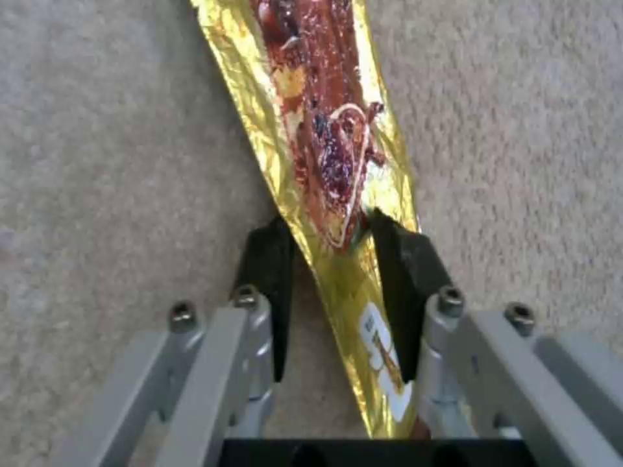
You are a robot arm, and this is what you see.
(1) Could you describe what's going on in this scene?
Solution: A two-fingered gripper with grey arms and black tips is positioned around a narrow, shiny gold packet with dark red artwork. The packet slants across the view above a plain, speckled grey-beige surface. No other loose items are in sight.
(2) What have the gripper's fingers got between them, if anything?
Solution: A long, shiny gold packet with a dark red food picture on it is between the fingers.
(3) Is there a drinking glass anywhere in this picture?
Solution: No, there isn't one.
(4) How far does the camera sit from the gold snack packet near (331,161)?
Solution: 5.0 inches.
